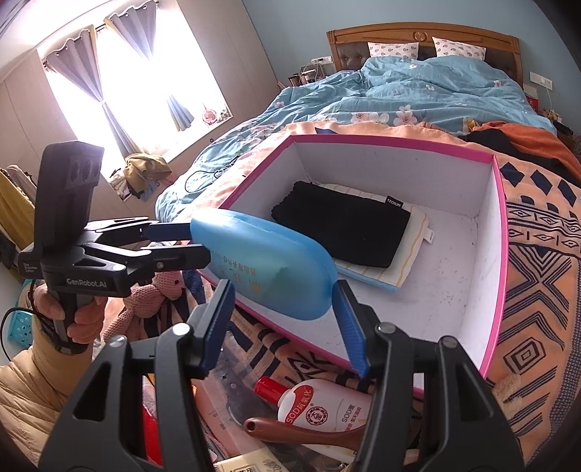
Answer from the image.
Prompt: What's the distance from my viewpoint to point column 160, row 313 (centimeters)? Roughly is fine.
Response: 32 cm from the camera.

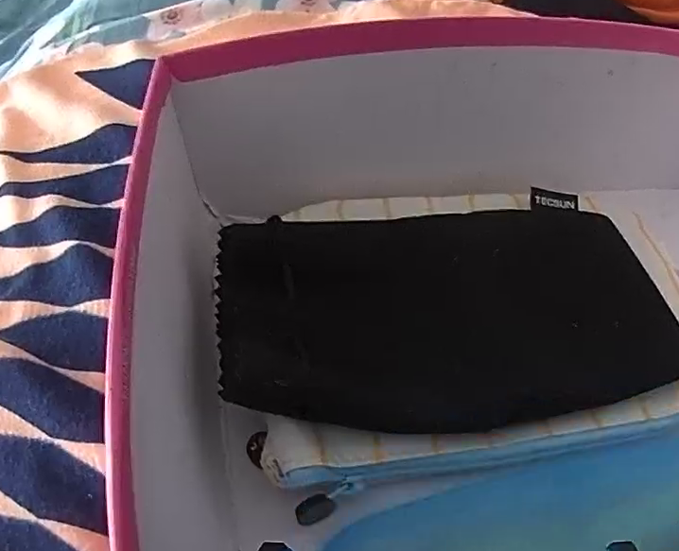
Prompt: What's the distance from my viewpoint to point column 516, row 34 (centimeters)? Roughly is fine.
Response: 22 cm from the camera.

